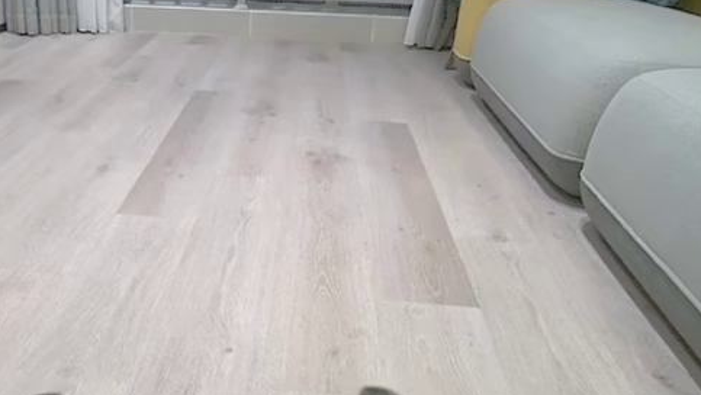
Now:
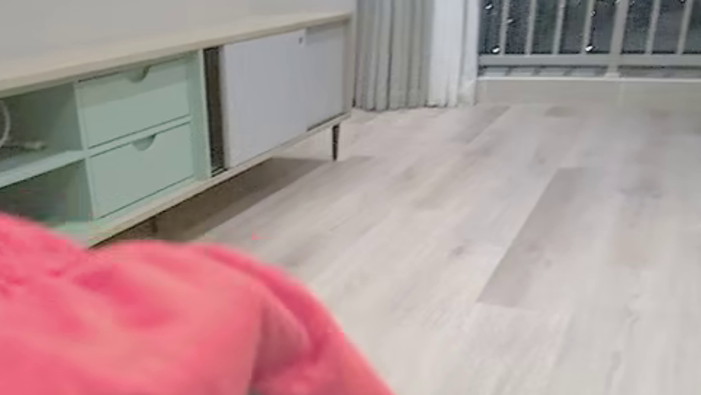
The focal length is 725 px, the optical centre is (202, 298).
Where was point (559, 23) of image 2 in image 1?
out of view
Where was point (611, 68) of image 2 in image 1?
[240, 0]
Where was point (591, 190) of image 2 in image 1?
[221, 109]
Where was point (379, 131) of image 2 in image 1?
[31, 55]
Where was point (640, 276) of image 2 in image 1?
[255, 181]
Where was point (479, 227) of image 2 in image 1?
[124, 145]
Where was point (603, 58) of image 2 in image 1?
out of view
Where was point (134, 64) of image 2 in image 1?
out of view
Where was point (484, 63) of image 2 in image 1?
out of view
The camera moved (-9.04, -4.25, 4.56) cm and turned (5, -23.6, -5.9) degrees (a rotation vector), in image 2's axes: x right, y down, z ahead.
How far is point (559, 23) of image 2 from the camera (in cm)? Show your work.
Same point in image 1: out of view, so can't triangulate
Depth ≈ 367.7 cm
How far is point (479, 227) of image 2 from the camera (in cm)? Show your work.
Same point in image 1: (124, 145)
Lens distortion: small
With the camera's turn undone = (124, 145) rotated by (-5, 23.6, 5.9) degrees = (442, 214)
Shift in x = 442 − 479 = -37 px
Pixels from centre = 442 − 202 = 240 px
Depth = (focal length × move right − pixels from centre × move ahead) ÷ shift = (725 × (-9.04) − 240 × 4.56) ÷ (-37) = (-6554 − 1094.4) ÷ (-37) = -7648.4 ÷ (-37) = 206.7 cm
